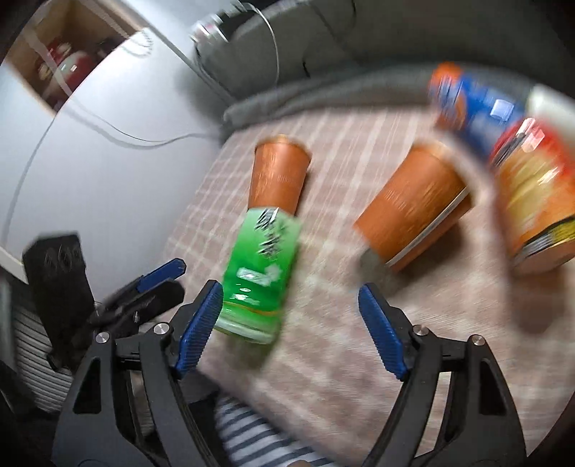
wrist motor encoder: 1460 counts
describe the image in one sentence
A wide-angle view of several colorful cans on a wooden tabletop, with black gripper fingers showing at the left and bottom edges.
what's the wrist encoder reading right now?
The wrist motor encoder reads 1460 counts.
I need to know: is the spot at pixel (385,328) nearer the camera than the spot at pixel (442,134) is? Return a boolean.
True
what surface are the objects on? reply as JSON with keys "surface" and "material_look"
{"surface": "tabletop", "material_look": "wood"}
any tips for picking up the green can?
Close the gripper gently around its sides so the thin wall doesn't get dented.
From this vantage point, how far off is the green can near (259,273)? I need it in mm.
Roughly 178 mm.
